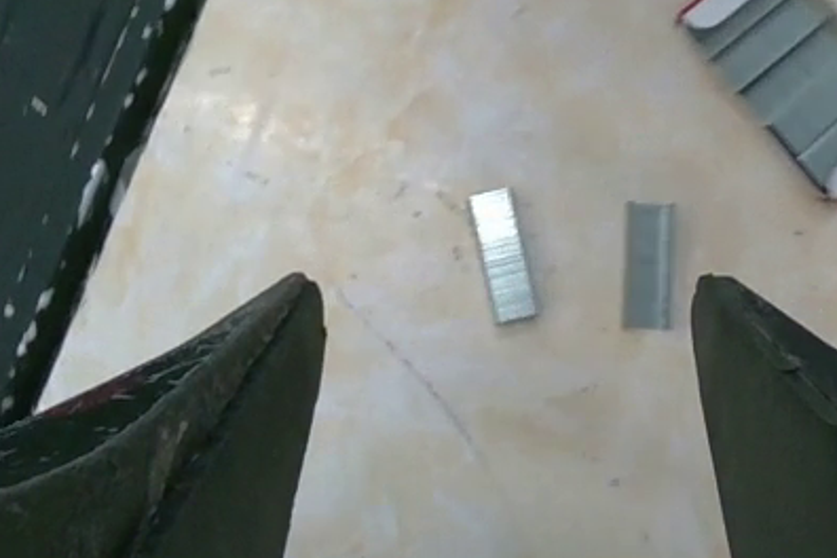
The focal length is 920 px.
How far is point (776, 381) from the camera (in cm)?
10.2
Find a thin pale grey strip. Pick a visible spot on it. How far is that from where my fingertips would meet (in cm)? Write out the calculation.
Where the fingertips would meet: pixel (510, 299), depth ≈ 14.9 cm
Thin pale grey strip: pixel (649, 214), depth ≈ 26.6 cm
Ahead = object depth − fingertip depth = 26.6 − 14.9 = 11.7 cm
Right of the fingertips ≈ 3.7 cm
Down from the fingertips ≈ -0.8 cm
Distance = √(ahead² + right² + down²) = √(11.7² + 3.7² + (-0.8)²) = 12.3 cm
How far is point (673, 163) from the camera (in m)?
0.270
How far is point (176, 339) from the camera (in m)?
0.250
